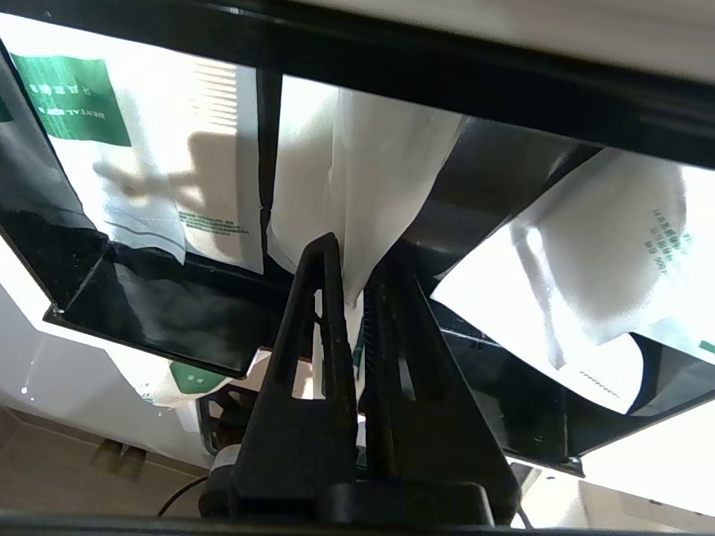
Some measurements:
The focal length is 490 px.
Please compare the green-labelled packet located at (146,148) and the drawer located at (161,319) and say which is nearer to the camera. green-labelled packet
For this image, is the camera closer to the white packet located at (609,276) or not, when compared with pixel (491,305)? Yes.
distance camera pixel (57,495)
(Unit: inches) 62.1
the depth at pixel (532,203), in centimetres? 13.8
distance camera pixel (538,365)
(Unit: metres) 0.152
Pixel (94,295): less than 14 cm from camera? No.
